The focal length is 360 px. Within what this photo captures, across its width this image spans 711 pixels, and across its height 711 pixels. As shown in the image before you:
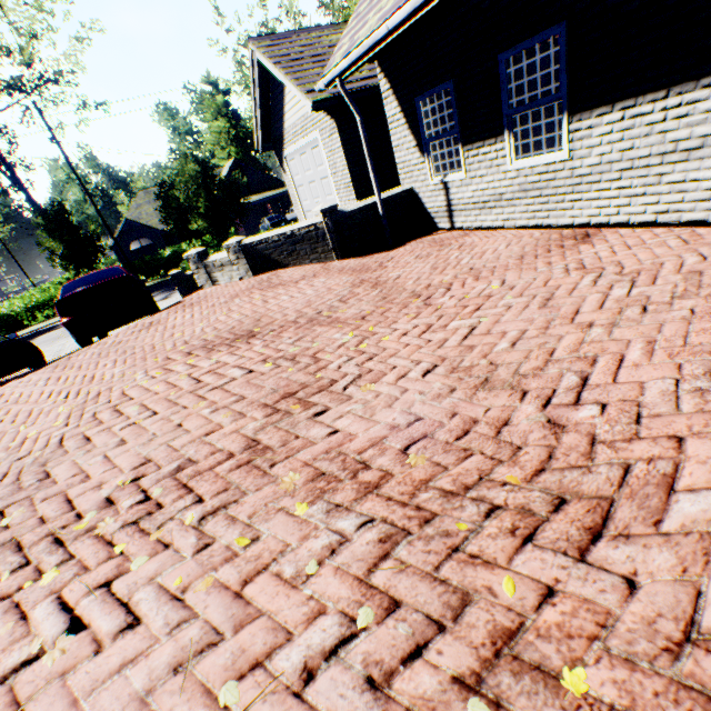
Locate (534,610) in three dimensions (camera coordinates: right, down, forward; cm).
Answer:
(73, 103, 144)

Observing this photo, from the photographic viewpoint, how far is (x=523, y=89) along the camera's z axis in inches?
218

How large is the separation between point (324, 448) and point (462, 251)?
15.8 feet

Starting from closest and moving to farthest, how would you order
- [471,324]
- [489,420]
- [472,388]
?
[489,420] < [472,388] < [471,324]

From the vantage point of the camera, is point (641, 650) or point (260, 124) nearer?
point (641, 650)

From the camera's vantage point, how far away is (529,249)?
211 inches

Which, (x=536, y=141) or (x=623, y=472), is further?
(x=536, y=141)

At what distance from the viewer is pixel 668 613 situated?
1.33 meters

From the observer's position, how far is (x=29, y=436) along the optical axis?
400 cm

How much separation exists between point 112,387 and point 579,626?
5.18 meters

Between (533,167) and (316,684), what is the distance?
22.3 ft

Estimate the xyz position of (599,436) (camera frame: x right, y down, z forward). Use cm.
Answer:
(144, 48, 210)

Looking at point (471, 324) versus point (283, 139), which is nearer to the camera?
point (471, 324)

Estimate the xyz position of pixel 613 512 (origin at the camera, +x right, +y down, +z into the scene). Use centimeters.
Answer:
(124, 75, 170)

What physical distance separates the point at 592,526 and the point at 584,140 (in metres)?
5.41

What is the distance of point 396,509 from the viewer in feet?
6.59

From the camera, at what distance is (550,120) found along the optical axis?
5.47 meters

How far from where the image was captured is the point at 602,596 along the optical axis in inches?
56.3

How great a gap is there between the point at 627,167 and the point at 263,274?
6720 mm

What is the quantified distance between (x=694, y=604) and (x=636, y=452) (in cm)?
78

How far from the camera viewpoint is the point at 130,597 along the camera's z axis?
1925 millimetres

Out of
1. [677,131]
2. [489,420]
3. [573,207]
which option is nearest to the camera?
[489,420]

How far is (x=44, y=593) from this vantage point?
2074mm
